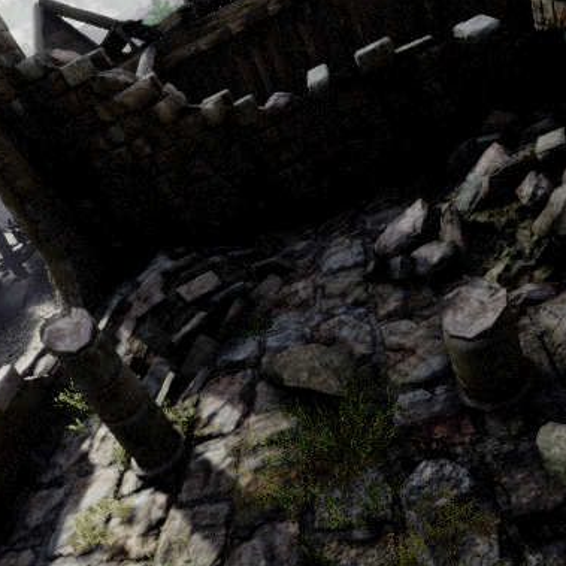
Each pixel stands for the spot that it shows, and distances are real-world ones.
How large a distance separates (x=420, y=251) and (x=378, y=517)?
11.8ft

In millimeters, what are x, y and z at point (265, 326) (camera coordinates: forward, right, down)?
(7144, -302, 646)

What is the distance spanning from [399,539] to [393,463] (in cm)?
71

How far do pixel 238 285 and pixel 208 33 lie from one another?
9.07 m

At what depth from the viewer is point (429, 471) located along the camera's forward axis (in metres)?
4.53

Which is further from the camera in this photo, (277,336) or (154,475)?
(277,336)

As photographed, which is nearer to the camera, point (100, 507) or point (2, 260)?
point (100, 507)

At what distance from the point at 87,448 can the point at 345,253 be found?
196 inches

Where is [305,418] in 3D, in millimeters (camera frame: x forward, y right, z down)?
(5189, 210, 1454)

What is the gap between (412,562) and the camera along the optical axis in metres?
3.92

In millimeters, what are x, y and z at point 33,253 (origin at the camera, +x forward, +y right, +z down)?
(14849, -8275, -987)

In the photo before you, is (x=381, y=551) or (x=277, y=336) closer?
(x=381, y=551)

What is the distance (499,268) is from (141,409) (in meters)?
4.55

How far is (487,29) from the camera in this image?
25.1ft

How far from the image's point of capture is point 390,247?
7.22 meters

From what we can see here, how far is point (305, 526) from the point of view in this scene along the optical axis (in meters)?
4.56

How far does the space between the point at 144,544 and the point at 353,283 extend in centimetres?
440

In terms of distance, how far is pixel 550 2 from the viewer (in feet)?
25.4

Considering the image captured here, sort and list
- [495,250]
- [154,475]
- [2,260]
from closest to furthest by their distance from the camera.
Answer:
1. [154,475]
2. [495,250]
3. [2,260]

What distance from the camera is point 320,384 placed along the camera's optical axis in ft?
18.4

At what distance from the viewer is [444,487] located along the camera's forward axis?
14.1 feet

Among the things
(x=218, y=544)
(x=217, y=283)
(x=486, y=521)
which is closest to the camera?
(x=486, y=521)

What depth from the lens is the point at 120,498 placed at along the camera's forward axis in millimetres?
5611
